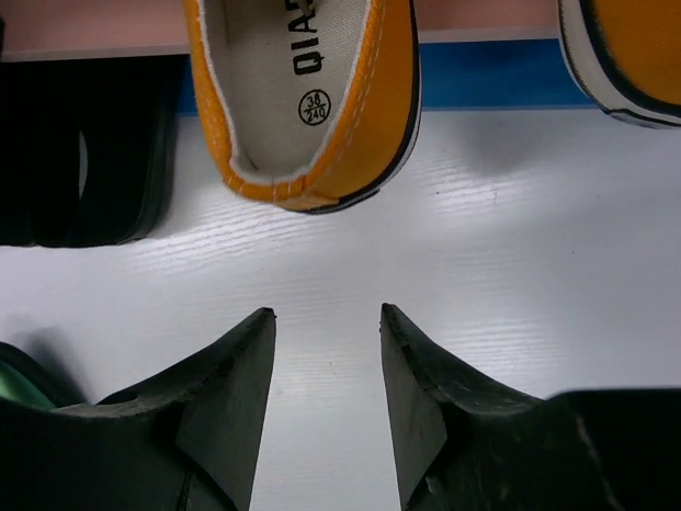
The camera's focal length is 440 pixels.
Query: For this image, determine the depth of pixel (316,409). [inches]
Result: 12.8 inches
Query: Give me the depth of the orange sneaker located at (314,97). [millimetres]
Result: 129 millimetres
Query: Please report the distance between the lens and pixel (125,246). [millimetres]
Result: 332 millimetres
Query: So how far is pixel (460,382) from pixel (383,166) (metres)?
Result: 0.066 metres
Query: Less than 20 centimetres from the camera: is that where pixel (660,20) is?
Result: Yes
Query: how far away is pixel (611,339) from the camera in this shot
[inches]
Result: 11.2 inches
